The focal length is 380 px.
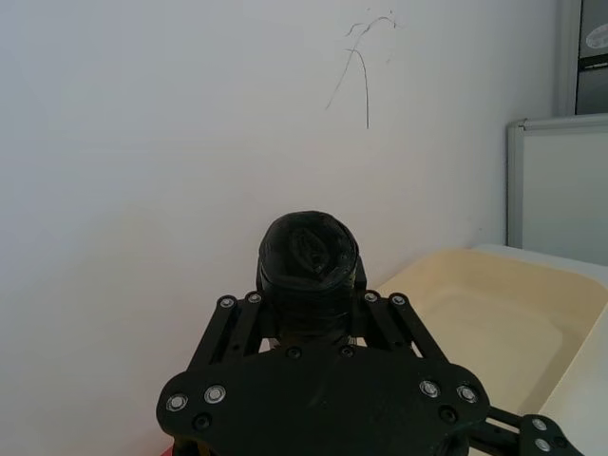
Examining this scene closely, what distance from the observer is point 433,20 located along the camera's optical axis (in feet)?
2.189

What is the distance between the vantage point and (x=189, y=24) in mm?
384

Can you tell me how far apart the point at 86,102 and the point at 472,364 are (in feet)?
1.826

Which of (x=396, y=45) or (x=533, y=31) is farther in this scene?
(x=533, y=31)

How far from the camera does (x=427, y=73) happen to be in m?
0.682

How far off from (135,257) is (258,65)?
264 millimetres

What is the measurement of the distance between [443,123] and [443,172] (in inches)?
3.80

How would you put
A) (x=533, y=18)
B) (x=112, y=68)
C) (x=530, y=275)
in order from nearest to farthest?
1. (x=112, y=68)
2. (x=530, y=275)
3. (x=533, y=18)

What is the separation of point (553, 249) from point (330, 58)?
817 millimetres

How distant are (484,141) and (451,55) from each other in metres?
0.239

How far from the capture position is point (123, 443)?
395 mm

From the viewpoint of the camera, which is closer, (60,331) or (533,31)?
(60,331)

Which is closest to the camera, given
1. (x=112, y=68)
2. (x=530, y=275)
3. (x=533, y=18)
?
(x=112, y=68)

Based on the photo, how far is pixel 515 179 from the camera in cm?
98.1

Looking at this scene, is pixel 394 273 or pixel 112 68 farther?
pixel 394 273

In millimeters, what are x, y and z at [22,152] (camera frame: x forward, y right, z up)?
(313, -238, 65)

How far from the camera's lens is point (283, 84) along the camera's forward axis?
0.475 meters

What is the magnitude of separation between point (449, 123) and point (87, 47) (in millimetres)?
655

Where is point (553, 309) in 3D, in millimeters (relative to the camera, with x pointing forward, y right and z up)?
(542, 366, -116)

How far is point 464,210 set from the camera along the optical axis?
85.1 cm

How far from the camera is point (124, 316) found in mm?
384

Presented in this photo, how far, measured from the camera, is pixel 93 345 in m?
0.367

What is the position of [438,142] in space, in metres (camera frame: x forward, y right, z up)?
(0.738, 0.268, 0.174)
